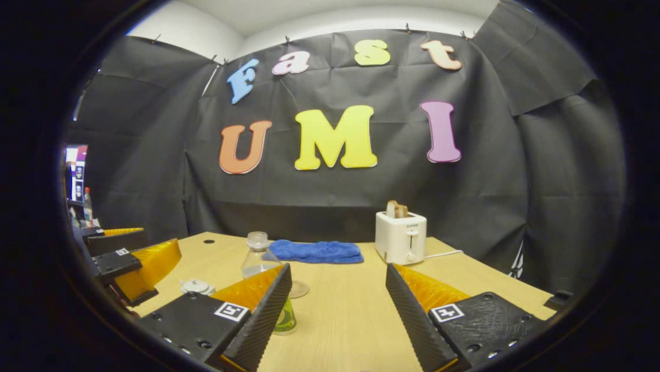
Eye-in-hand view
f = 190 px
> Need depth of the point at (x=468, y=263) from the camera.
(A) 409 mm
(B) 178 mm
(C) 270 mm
A
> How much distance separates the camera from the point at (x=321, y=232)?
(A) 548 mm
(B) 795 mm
B
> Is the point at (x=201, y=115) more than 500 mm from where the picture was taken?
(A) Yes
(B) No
A
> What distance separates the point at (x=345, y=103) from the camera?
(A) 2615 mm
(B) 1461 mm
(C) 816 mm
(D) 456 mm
C
